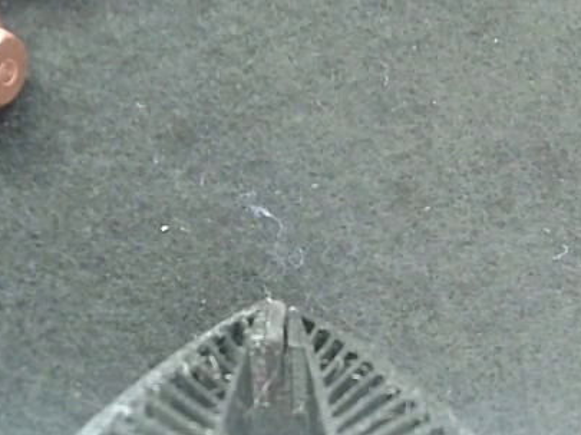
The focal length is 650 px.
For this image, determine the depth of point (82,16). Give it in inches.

about 6.6 in

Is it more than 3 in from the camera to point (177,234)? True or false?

true

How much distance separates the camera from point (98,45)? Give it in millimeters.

about 166 mm

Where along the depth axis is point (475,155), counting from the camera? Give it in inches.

about 6.5 in

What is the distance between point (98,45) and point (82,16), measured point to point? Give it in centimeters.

about 0.9 cm

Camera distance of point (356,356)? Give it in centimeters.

about 11.5 cm

